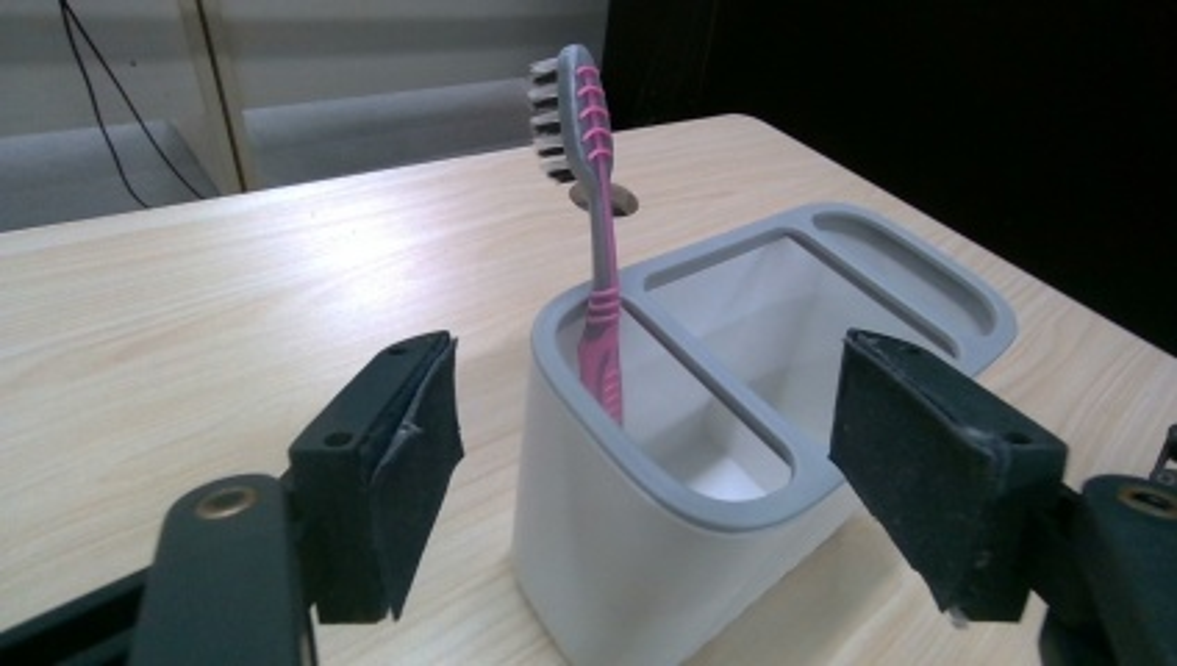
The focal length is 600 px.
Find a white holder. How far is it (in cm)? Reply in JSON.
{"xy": [612, 570], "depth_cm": 14.5}
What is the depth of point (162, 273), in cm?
29.4
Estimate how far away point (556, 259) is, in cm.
35.8
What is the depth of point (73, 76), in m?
1.036
